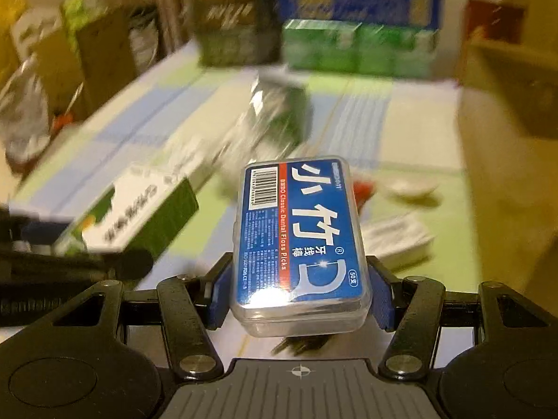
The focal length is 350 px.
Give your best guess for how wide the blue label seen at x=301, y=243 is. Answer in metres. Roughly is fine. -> 0.04 metres wide.
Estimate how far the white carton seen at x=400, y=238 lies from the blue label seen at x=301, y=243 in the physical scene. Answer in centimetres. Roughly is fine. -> They're about 17 centimetres apart.
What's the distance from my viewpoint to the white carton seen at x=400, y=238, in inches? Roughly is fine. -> 11 inches from the camera.
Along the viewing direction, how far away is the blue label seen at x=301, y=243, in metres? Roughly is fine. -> I'd estimate 0.12 metres.
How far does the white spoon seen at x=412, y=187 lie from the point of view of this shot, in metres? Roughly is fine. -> Roughly 0.35 metres from the viewpoint.
